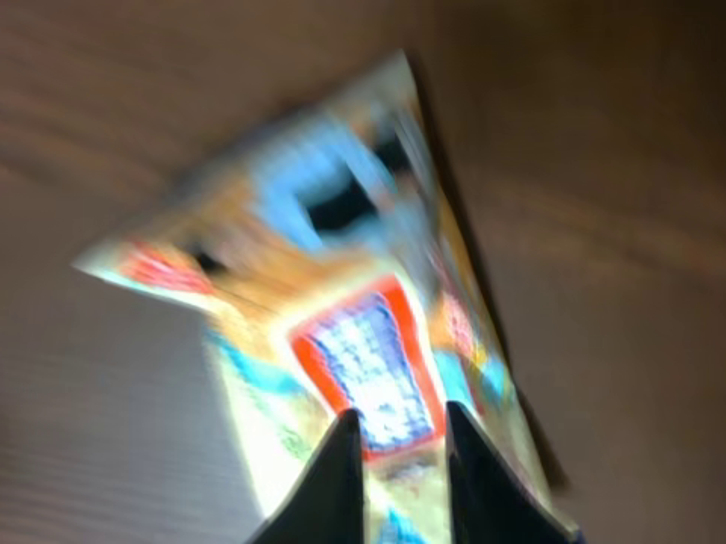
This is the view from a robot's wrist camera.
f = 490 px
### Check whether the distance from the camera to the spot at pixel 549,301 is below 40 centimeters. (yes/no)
yes

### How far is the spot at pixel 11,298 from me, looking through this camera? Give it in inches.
8.7 inches

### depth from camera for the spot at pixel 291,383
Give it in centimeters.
20.3 centimeters

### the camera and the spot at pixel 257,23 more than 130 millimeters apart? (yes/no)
yes

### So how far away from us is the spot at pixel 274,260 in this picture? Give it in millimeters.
196 millimeters

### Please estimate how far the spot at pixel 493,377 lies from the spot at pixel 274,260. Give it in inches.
4.1 inches

